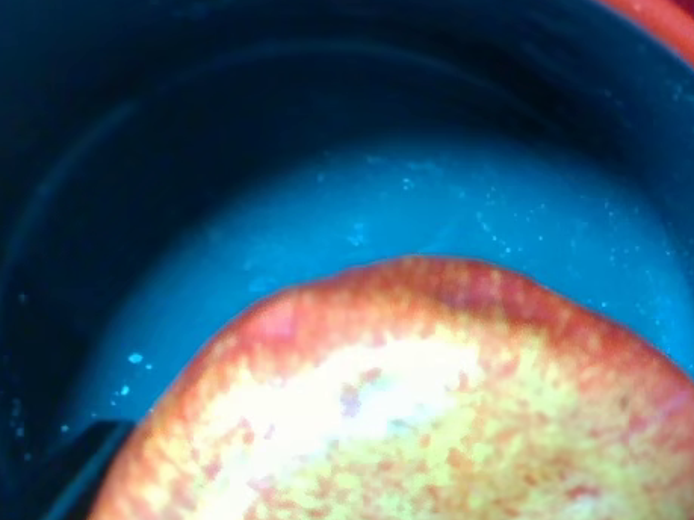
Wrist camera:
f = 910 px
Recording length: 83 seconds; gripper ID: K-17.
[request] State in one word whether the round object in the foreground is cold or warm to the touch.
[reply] Unknown
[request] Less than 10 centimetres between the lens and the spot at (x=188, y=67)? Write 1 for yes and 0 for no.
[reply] 0
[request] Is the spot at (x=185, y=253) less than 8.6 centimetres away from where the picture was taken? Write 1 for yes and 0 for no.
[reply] 0
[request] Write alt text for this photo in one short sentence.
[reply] A close-up of a red and yellow fruit-like object in front of a round container's blue interior.
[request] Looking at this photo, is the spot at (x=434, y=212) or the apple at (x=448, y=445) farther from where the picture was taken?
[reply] spot at (x=434, y=212)
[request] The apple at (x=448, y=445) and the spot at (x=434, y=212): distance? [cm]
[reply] 9.1
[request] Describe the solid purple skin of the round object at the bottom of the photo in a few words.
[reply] Not purple; mottled red and yellow.
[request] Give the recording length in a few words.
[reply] 83 seconds
